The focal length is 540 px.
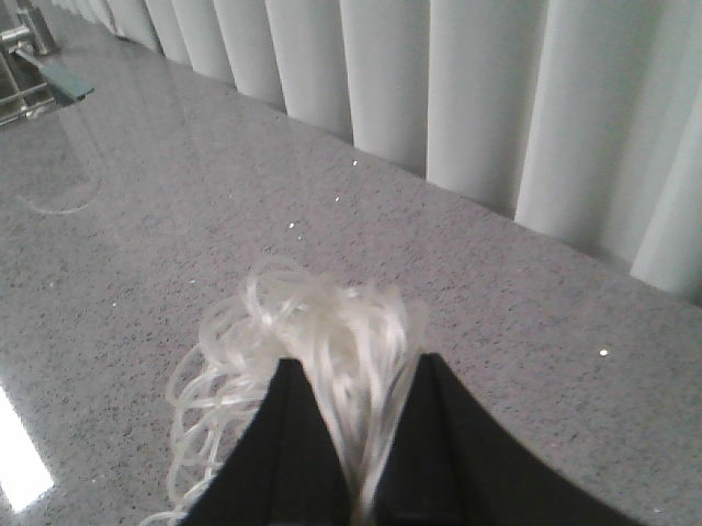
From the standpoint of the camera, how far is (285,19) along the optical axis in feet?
2.357

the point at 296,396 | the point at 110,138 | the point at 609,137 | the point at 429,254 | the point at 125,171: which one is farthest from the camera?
the point at 110,138

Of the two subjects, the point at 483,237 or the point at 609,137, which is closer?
the point at 609,137

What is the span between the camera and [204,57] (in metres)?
0.946

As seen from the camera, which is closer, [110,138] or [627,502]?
[627,502]

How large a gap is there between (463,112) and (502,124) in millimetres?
46

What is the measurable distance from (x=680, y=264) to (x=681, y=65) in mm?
178

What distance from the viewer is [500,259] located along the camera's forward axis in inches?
22.17

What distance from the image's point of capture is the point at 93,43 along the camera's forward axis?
1145 mm

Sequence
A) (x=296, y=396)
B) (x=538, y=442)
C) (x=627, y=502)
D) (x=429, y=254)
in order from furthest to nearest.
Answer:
(x=429, y=254) > (x=538, y=442) > (x=627, y=502) > (x=296, y=396)

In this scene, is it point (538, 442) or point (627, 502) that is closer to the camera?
point (627, 502)

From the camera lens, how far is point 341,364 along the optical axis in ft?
0.384

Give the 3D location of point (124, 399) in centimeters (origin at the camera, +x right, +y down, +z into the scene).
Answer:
(-19.4, 13.0, 47.3)

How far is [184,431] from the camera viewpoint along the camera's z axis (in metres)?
0.445

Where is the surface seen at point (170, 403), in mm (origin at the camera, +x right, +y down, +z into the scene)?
(-152, 132, 466)

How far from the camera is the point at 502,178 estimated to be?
641mm

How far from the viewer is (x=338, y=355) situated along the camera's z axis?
0.121 m

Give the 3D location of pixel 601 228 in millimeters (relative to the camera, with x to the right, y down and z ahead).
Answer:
(266, -23, 569)

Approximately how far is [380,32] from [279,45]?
0.605ft

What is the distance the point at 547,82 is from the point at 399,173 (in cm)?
24.2

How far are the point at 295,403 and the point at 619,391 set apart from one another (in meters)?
0.424

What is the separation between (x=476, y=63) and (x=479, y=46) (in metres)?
0.017

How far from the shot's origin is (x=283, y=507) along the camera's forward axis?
69 mm
